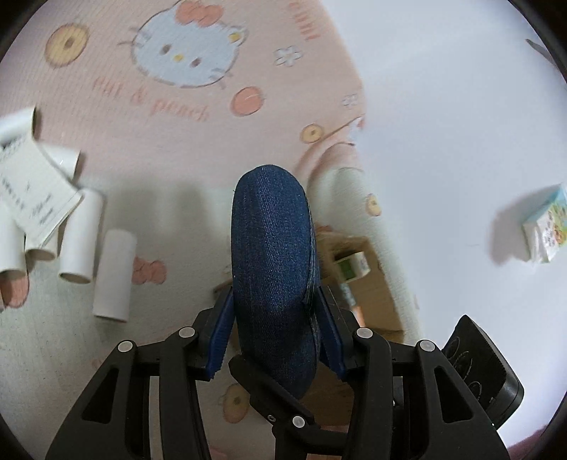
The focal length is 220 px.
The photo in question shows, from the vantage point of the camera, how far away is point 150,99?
0.751ft

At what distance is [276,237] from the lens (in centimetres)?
11.2

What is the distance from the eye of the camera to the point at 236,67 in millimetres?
276

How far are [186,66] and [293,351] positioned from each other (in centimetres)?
36.7

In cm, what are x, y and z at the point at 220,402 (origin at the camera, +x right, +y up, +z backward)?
(-8.1, -22.8, -22.7)

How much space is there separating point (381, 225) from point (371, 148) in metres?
0.233

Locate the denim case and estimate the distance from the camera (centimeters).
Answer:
(273,268), 10.8 centimeters

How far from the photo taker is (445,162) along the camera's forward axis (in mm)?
429

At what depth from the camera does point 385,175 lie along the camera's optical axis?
20.38 inches

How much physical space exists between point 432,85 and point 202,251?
29.62 inches

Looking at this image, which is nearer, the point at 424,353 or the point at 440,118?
the point at 424,353

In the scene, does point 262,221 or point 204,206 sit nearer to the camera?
point 262,221

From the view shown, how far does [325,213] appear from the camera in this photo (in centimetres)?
50.4

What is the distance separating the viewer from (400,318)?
1.310 feet

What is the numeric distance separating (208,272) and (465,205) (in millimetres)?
622

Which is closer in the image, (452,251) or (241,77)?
(241,77)

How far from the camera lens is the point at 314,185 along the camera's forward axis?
506 millimetres

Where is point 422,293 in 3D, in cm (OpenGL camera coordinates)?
(38.3, -15.4, -47.3)
